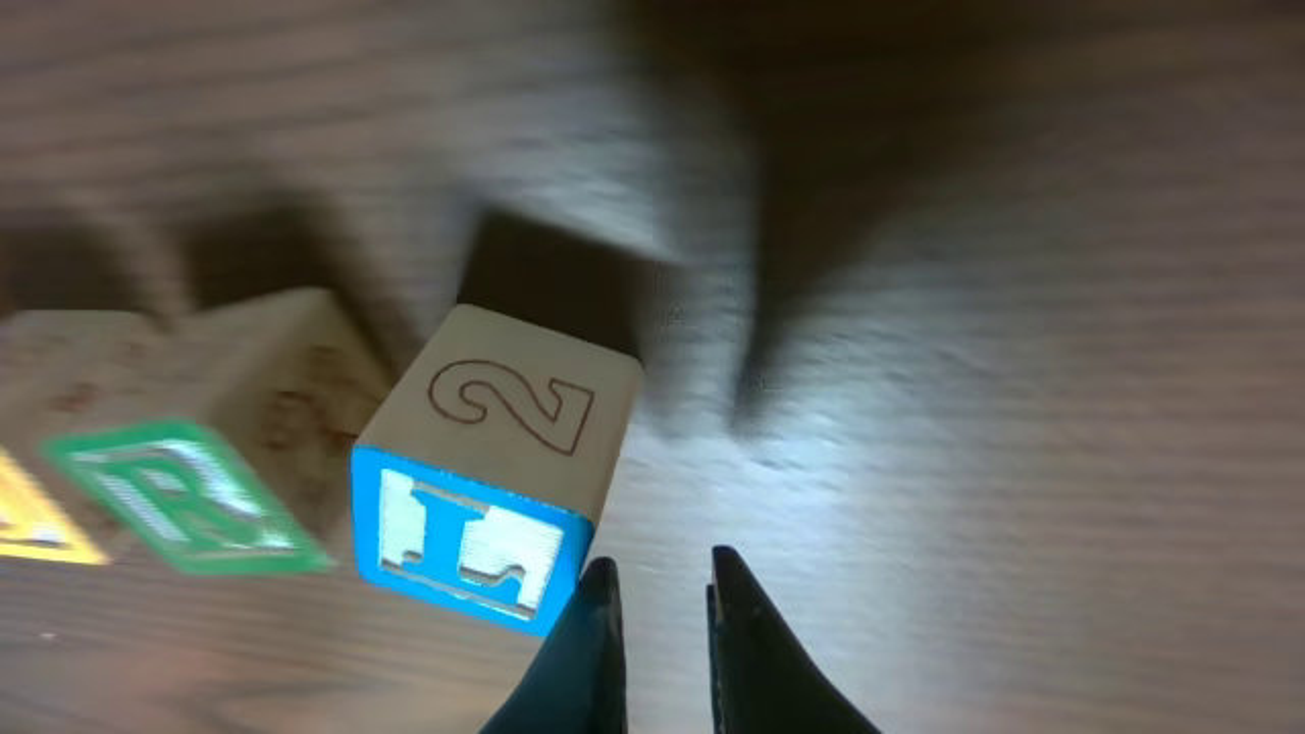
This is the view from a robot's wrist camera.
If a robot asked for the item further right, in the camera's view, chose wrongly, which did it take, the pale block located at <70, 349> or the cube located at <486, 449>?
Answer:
the pale block
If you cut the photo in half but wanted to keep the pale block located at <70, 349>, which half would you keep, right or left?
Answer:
left
